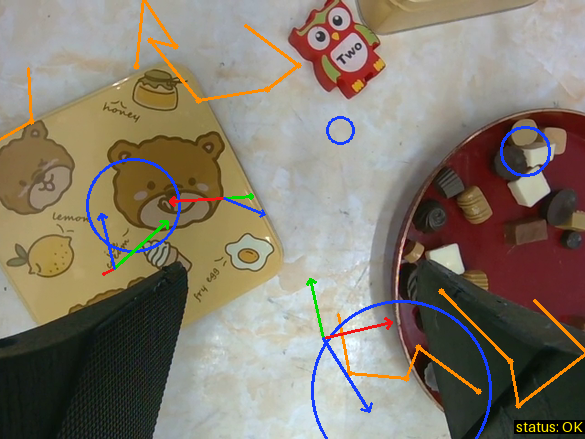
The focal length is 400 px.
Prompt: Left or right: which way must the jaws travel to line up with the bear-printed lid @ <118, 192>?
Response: Left, judging by the image.

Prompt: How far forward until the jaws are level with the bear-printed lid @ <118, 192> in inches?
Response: Estimated 4.6 inches.

